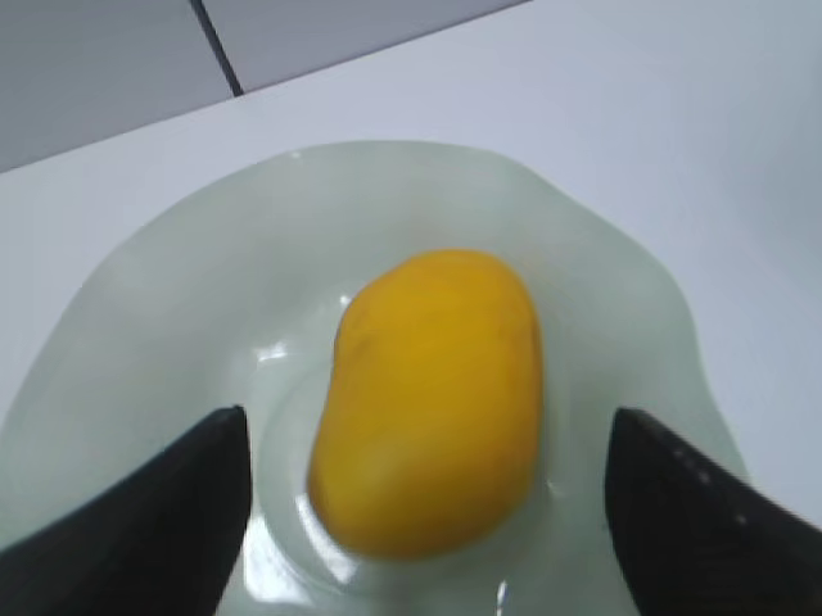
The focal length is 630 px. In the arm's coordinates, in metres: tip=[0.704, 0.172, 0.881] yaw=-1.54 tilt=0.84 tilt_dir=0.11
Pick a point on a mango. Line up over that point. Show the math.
Mango: pixel (430, 399)
Spot straight below the gripper: (439, 512)
Offset right in the image ≈ -0.002 m
Offset up in the image ≈ 0.029 m
Image right, in the arm's axes = (cos(yaw), sin(yaw)) = (cos(-1.54), sin(-1.54)) = (0.031, -1.000)
Image up, in the arm's axes = (-sin(yaw), cos(yaw)) = (1.000, 0.031)
Move = offset right · image right + offset up · image up = -0.002 · (0.031, -1.000) + 0.029 · (1.000, 0.031) = (0.029, 0.003) m
Goal = tip + move = (0.704, 0.172) + (0.029, 0.003) = (0.733, 0.175) m
Length of the move = √(0.029² + 0.003²) = 0.029 m
Already lined up (within 0.02 m)? 0.029 ≥ 0.02, so no
